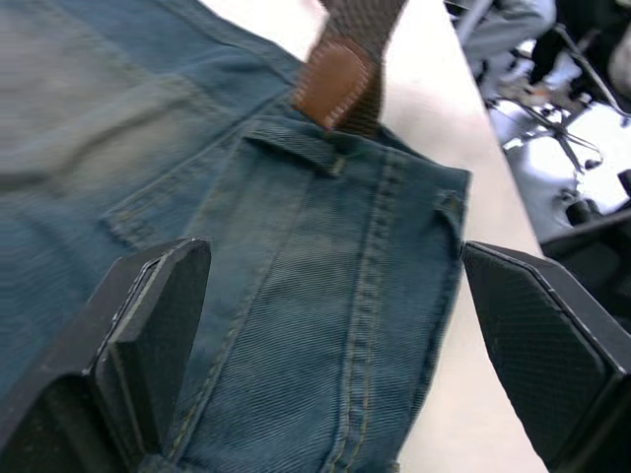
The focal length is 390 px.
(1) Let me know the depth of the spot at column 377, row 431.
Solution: About 17 centimeters.
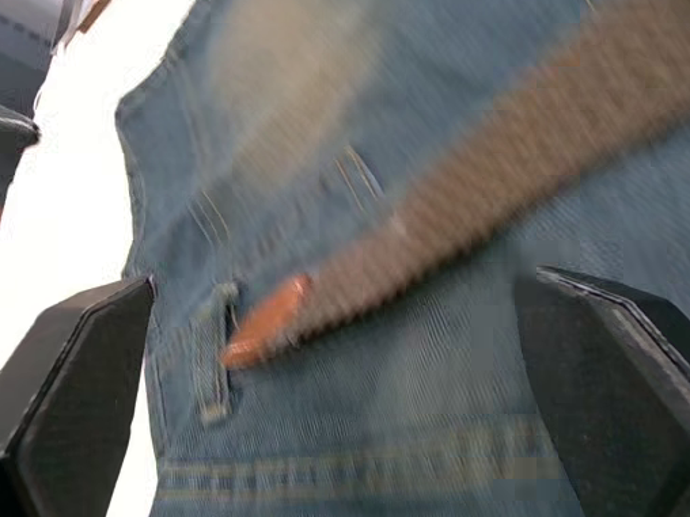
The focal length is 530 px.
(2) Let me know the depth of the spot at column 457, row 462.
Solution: About 11 centimeters.
